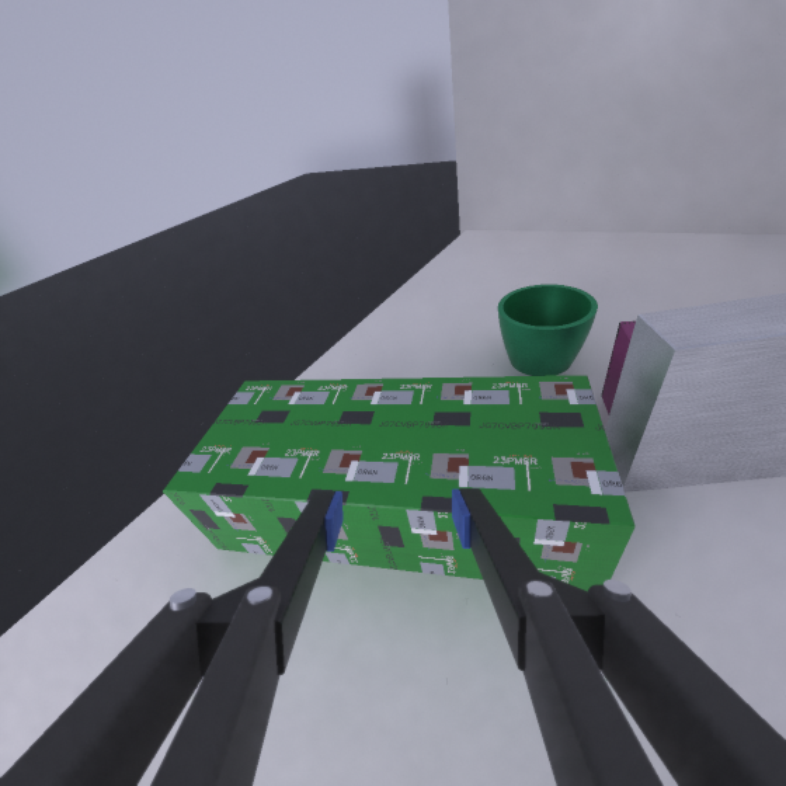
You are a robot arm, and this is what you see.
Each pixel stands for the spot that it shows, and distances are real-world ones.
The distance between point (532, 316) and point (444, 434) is 21 cm.
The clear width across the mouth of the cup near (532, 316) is 7 cm.
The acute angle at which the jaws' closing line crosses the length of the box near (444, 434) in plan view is 11 degrees.
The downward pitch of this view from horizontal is 39 degrees.
